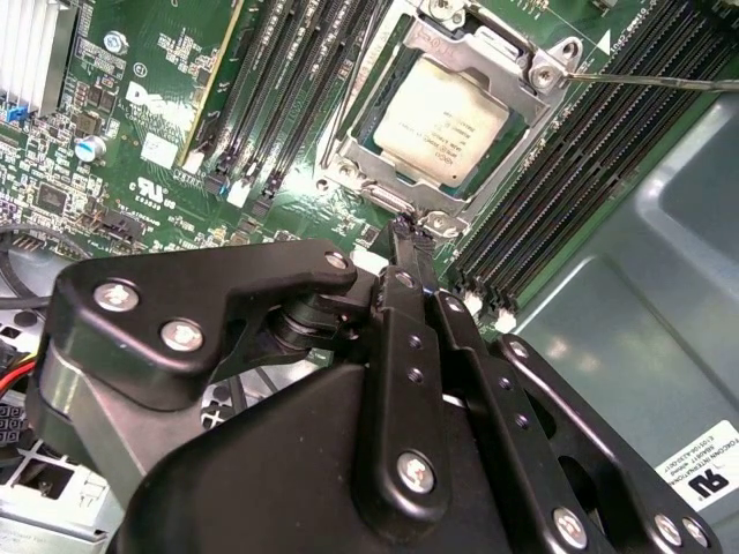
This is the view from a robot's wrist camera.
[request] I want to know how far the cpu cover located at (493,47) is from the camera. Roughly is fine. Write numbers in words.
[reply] seven inches
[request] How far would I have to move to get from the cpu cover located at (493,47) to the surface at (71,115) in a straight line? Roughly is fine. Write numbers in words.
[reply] seven inches
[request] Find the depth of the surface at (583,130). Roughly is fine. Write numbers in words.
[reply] seven inches
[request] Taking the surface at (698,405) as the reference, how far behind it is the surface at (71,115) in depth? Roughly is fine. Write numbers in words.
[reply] two inches
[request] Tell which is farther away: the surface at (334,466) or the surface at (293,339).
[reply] the surface at (293,339)
